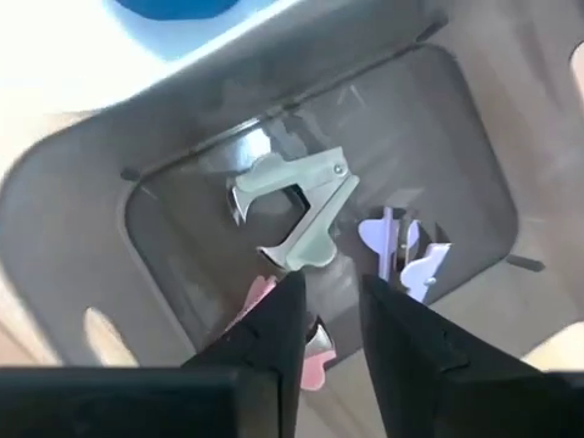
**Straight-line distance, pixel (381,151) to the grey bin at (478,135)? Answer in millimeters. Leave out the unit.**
53

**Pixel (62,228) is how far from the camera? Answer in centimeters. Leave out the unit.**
11.0

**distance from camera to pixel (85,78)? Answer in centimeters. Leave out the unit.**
15.8

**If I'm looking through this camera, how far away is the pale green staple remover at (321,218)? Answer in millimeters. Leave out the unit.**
162

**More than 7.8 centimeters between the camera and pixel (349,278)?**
yes

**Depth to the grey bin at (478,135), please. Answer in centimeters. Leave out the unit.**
19.7

